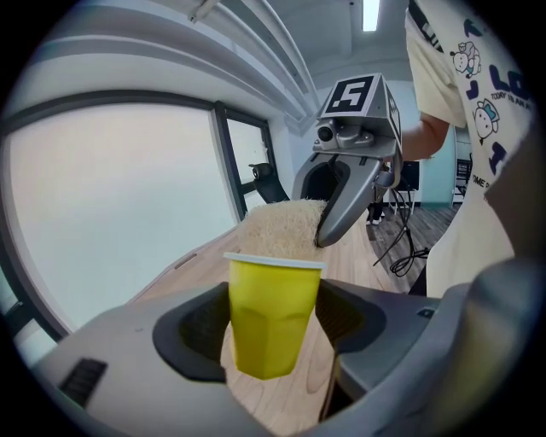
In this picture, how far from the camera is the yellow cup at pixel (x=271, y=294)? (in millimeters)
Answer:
81mm
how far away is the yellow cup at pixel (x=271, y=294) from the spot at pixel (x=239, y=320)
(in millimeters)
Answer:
42mm
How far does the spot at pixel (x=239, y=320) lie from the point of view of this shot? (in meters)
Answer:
0.086m
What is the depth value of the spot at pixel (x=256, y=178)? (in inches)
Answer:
40.4in
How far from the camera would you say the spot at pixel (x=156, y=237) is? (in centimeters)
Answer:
64.1cm
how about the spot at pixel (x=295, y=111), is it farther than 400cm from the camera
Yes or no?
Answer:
No
